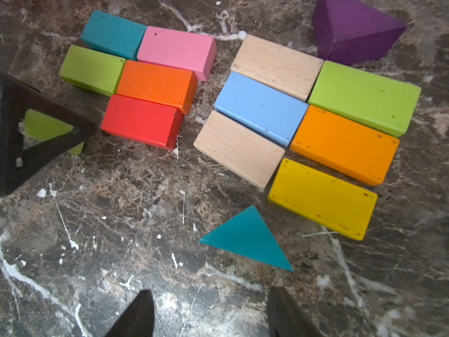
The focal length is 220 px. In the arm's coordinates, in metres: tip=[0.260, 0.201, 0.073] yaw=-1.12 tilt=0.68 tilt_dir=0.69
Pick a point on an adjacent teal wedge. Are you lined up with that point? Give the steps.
Adjacent teal wedge: at (244, 236)
Where the gripper would land, going straight down: (230, 269)
Error right in the picture ≈ 0.012 m
Error up in the picture ≈ 0.023 m
Picture right, in the arm's axes = (cos(yaw), sin(yaw)) = (cos(-1.12), sin(-1.12)) = (0.436, -0.900)
Picture up, in the arm's axes = (-sin(yaw), cos(yaw)) = (0.900, 0.436)
Move = error right × picture right + error up × picture up = 0.012 × (0.436, -0.900) + 0.023 × (0.900, 0.436) = (0.026, -0.001) m
New position = tip + move = (0.260, 0.201) + (0.026, -0.001) = (0.286, 0.200) m
Length of the move = √(0.026² + (-0.001)²) = 0.026 m
Lined up (within 0.02 m)? 0.026 ≥ 0.02, so no
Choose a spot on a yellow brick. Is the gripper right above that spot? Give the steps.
Yellow brick: at (331, 201)
Where the gripper would land, going straight down: (230, 269)
Error right in the picture ≈ 0.066 m
Error up in the picture ≈ 0.044 m
Picture right, in the arm's axes = (cos(yaw), sin(yaw)) = (cos(-1.12), sin(-1.12)) = (0.436, -0.900)
Picture up, in the arm's axes = (-sin(yaw), cos(yaw)) = (0.900, 0.436)
Move = error right × picture right + error up × picture up = 0.066 × (0.436, -0.900) + 0.044 × (0.900, 0.436) = (0.068, -0.040) m
New position = tip + move = (0.260, 0.201) + (0.068, -0.040) = (0.328, 0.161) m
Length of the move = √(0.068² + (-0.040)²) = 0.079 m
Lined up (within 0.02 m)? 0.079 ≥ 0.02, so no
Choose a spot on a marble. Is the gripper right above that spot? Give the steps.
Marble: at (25, 268)
Where the gripper would land, going straight down: (230, 269)
Error right in the picture ≈ -0.179 m
Error up in the picture ≈ -0.007 m
Picture right, in the arm's axes = (cos(yaw), sin(yaw)) = (cos(-1.12), sin(-1.12)) = (0.436, -0.900)
Picture up, in the arm's axes = (-sin(yaw), cos(yaw)) = (0.900, 0.436)
Move = error right × picture right + error up × picture up = -0.179 × (0.436, -0.900) + (-0.007) × (0.900, 0.436) = (-0.084, 0.158) m
New position = tip + move = (0.260, 0.201) + (-0.084, 0.158) = (0.176, 0.359) m
Length of the move = √((-0.084)² + 0.158²) = 0.179 m
Lined up (within 0.02 m)? 0.179 ≥ 0.02, so no
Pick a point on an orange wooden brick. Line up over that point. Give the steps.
Orange wooden brick: at (337, 141)
Where the gripper would land, going straight down: (230, 269)
Error right in the picture ≈ 0.073 m
Error up in the picture ≈ 0.079 m
Picture right, in the arm's axes = (cos(yaw), sin(yaw)) = (cos(-1.12), sin(-1.12)) = (0.436, -0.900)
Picture up, in the arm's axes = (-sin(yaw), cos(yaw)) = (0.900, 0.436)
Move = error right × picture right + error up × picture up = 0.073 × (0.436, -0.900) + 0.079 × (0.900, 0.436) = (0.103, -0.031) m
New position = tip + move = (0.260, 0.201) + (0.103, -0.031) = (0.363, 0.170) m
Length of the move = √(0.103² + (-0.031)²) = 0.108 m
Already lined up (within 0.02 m)? 0.108 ≥ 0.02, so no
